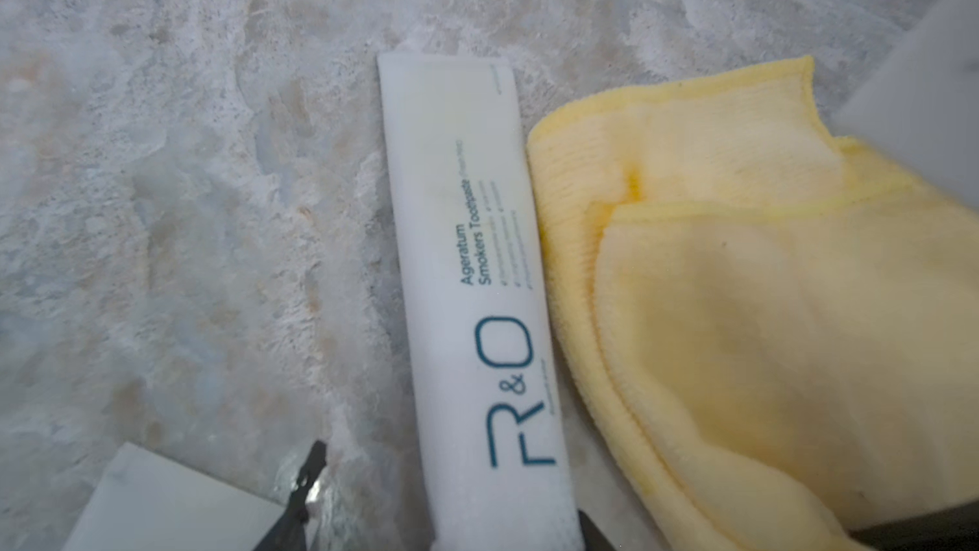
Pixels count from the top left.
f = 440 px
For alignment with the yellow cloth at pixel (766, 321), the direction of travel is right.
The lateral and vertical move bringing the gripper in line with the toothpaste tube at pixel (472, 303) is 0.8 centimetres to the right and 3.6 centimetres up.
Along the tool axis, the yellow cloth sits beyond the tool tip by 4.4 centimetres.
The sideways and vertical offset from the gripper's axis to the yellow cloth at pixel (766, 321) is 9.4 centimetres to the right and 2.0 centimetres up.
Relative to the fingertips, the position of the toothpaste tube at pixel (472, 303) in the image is higher.
